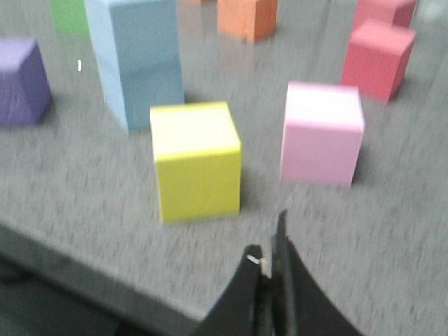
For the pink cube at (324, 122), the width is 6.2cm.
